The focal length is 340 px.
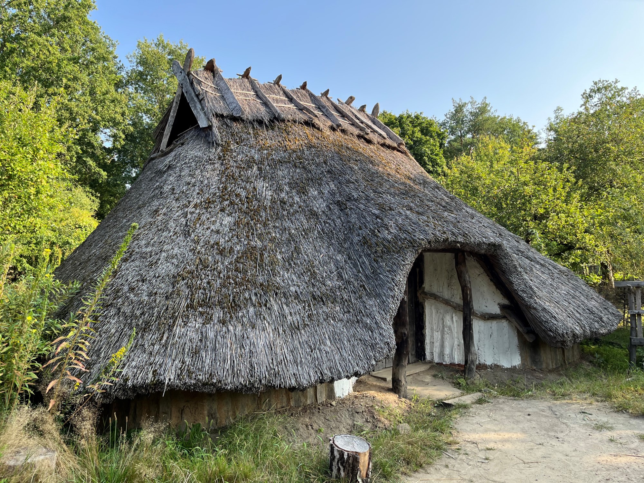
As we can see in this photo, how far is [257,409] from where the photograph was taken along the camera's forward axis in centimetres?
387

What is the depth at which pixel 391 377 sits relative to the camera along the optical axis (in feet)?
18.9

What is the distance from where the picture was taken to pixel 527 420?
414 cm

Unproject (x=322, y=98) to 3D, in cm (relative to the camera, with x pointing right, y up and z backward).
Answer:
(2, 353, -845)

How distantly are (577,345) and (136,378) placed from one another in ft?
24.0

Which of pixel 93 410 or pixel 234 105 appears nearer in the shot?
pixel 93 410

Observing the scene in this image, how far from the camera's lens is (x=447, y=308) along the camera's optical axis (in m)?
6.59

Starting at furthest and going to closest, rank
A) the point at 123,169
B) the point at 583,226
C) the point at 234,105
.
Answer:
the point at 123,169 → the point at 583,226 → the point at 234,105

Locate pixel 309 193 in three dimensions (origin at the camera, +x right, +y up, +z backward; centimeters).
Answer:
(-17, 69, -494)

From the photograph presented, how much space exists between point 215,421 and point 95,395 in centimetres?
126

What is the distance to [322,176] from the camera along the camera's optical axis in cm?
526

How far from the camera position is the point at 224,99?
21.0 feet

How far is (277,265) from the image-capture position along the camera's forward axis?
3.92m

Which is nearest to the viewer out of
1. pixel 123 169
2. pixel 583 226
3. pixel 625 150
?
pixel 583 226

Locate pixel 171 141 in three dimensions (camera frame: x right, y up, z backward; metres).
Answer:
(-3.39, 2.25, -7.75)

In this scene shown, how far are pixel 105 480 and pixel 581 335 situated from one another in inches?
240

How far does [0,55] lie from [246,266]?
1777 centimetres

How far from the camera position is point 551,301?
5371 mm

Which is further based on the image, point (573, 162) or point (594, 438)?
point (573, 162)

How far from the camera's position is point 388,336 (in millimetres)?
3621

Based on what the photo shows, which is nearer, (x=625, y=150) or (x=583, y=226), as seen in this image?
(x=583, y=226)

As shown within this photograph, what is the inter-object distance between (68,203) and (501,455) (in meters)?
12.4

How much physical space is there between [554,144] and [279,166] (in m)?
12.4
